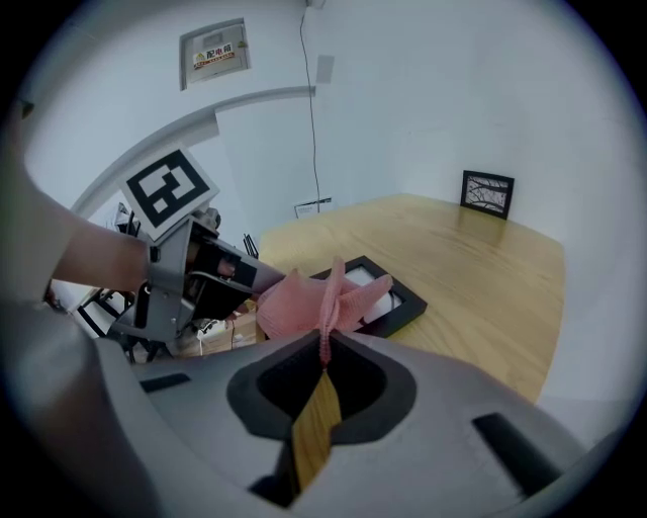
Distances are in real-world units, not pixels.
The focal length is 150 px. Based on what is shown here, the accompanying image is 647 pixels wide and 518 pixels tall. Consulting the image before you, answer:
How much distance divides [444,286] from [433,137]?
0.513 m

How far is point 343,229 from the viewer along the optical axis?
35.2 centimetres

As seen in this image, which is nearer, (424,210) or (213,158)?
(424,210)

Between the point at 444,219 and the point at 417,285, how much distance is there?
257 mm

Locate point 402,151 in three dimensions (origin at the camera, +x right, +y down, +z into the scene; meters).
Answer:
(0.307, -0.413, 0.492)

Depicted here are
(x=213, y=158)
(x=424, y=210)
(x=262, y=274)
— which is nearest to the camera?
(x=262, y=274)

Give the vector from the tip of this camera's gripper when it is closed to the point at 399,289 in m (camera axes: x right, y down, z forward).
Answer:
(0.086, -0.018, 0.042)

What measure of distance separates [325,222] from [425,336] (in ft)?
1.189

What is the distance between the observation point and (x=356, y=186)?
35.45 inches

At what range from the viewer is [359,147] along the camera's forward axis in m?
0.720

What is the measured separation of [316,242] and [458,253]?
0.847 feet

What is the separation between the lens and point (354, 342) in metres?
0.082

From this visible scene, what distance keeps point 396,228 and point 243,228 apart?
1068 millimetres

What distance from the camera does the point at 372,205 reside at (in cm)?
47.8

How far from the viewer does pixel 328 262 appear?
0.799ft

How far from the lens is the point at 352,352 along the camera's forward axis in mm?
73

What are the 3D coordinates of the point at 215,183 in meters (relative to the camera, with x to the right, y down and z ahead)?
(-0.746, -0.496, 0.855)

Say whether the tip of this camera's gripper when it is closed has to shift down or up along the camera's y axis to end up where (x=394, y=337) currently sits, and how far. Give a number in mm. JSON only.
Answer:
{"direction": "down", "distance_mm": 19}

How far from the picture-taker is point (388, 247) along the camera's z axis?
0.813 feet

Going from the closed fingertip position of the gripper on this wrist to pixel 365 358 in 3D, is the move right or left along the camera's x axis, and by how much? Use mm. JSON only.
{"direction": "right", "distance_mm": 27}

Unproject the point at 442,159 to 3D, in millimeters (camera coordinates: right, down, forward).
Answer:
(373, -308, 364)

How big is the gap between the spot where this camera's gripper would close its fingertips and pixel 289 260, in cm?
18.2

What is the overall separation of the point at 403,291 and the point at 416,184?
0.547 meters

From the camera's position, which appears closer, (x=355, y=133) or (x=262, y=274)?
(x=262, y=274)

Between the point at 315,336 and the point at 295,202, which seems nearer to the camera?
the point at 315,336

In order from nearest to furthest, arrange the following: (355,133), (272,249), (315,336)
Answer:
(315,336) < (272,249) < (355,133)

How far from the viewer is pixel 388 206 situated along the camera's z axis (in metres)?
0.443
